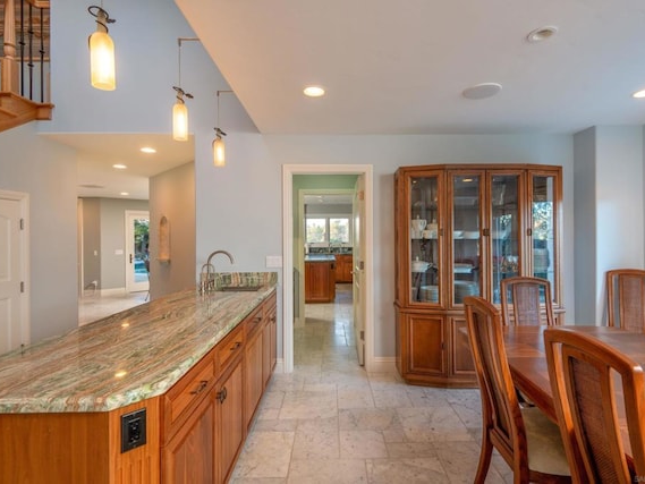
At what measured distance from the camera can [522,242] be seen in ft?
9.63

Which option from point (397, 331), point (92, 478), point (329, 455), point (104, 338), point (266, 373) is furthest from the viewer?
point (397, 331)

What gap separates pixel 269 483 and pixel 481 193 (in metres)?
2.68

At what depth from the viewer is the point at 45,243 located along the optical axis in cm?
362

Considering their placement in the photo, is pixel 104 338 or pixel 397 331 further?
pixel 397 331

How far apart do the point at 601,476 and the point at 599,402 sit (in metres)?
0.28

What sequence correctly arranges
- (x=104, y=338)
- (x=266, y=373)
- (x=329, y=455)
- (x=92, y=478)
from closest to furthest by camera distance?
(x=92, y=478)
(x=104, y=338)
(x=329, y=455)
(x=266, y=373)

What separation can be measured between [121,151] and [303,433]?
3.66m

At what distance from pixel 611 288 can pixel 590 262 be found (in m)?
0.28

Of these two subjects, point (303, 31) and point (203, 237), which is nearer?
point (303, 31)

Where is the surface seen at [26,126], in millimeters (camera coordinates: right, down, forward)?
(-2887, -1130, 3322)

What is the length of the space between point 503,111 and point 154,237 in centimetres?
512

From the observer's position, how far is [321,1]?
1447 millimetres

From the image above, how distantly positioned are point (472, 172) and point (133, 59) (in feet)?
11.4

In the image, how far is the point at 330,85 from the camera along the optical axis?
223cm

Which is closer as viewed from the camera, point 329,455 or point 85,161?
point 329,455

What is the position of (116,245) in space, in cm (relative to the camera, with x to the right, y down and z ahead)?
(-512, 8, 839)

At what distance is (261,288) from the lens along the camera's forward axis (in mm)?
3174

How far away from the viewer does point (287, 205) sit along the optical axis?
3298 millimetres

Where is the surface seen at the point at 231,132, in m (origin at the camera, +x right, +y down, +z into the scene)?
(-0.89, -1.09, 3.32)

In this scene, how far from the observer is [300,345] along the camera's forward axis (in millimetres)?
4187

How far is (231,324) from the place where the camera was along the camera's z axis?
5.88 feet

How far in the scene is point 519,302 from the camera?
8.01 ft
